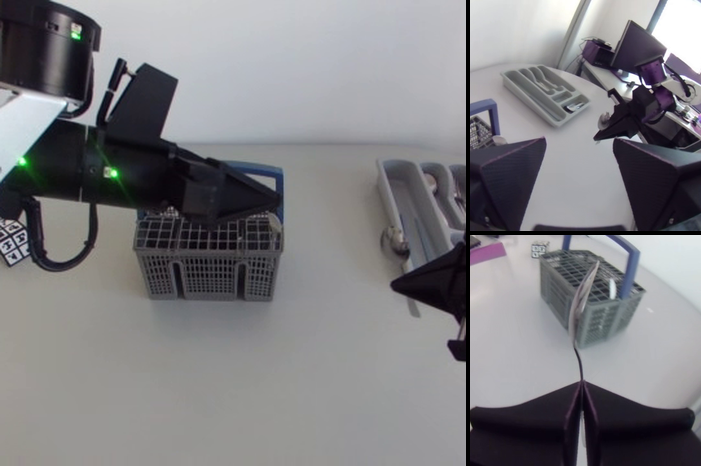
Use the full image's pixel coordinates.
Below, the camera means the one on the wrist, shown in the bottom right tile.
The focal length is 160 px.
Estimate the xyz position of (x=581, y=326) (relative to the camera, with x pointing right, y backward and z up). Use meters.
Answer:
(-0.008, -0.287, 0.043)

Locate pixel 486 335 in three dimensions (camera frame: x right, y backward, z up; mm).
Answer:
(-224, -315, 31)

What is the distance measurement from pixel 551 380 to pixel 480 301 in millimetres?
315

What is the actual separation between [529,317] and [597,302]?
19.7 centimetres

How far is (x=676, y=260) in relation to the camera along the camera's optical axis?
532 millimetres

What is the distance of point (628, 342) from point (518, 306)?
0.29 meters

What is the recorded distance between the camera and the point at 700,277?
479 millimetres

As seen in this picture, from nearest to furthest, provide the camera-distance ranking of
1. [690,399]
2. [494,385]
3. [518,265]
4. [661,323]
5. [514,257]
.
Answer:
[494,385] < [690,399] < [661,323] < [518,265] < [514,257]

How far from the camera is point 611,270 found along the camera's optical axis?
1.071ft

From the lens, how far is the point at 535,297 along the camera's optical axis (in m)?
0.41

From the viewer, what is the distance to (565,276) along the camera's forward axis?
28.0 cm

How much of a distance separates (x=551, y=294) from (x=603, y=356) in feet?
0.60

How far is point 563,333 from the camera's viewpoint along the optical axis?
35.3cm

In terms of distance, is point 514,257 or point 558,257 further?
point 514,257

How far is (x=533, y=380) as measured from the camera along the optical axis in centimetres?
27.9

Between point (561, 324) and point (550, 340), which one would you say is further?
point (561, 324)

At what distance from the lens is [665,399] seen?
295mm
